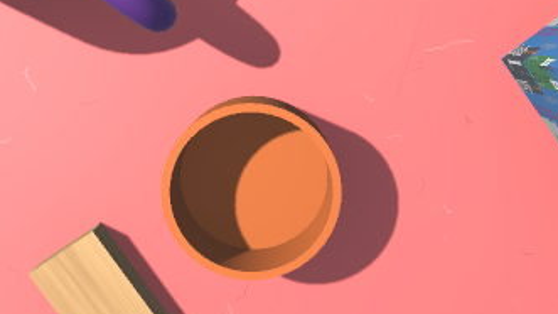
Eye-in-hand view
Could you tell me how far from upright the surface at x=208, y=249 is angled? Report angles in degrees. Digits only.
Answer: 1
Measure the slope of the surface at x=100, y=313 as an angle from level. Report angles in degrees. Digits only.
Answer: 0
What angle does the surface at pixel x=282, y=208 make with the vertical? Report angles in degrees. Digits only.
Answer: 90
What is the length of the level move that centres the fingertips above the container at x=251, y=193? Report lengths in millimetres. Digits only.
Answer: 25
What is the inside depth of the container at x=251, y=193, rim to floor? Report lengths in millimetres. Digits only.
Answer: 27
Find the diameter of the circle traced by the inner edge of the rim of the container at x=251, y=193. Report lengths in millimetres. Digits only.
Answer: 48
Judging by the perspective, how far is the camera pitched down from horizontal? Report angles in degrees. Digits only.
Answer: 82
